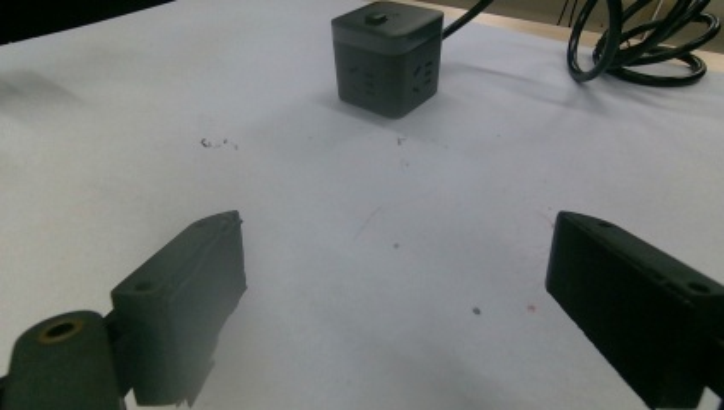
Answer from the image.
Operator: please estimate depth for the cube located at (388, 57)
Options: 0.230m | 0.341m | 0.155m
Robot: 0.230m
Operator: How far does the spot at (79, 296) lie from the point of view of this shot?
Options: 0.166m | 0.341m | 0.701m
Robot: 0.166m
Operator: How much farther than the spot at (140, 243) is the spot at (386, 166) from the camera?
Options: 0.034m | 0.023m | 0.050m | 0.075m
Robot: 0.034m
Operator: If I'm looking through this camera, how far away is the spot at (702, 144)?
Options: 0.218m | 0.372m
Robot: 0.218m
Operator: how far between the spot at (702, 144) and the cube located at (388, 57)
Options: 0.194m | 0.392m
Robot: 0.194m
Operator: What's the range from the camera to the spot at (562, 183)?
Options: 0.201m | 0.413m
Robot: 0.201m
